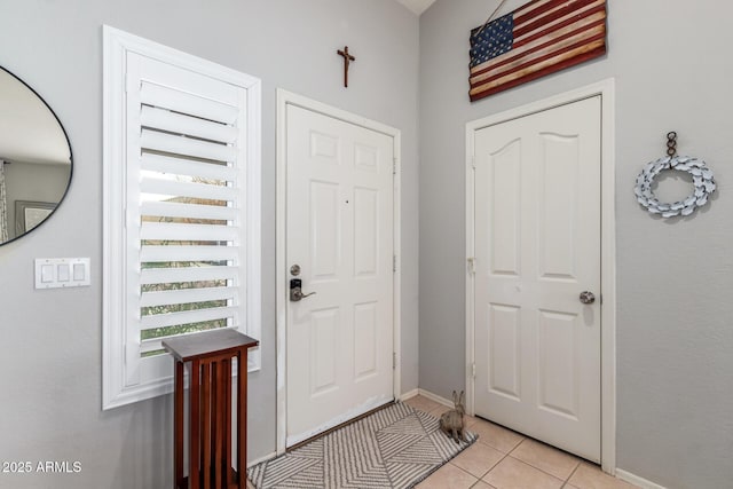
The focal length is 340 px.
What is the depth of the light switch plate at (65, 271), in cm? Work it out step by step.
Opposite edges: (34, 274), (90, 272)
Physical size ≈ 22.5 cm
Size in pixels = sqrt((90 - 34)^2 + (274 - 272)^2) = 56 px
Depth = focal length * physical size / size in pixels = 340 * 22.5 / 56 = 136.6 cm
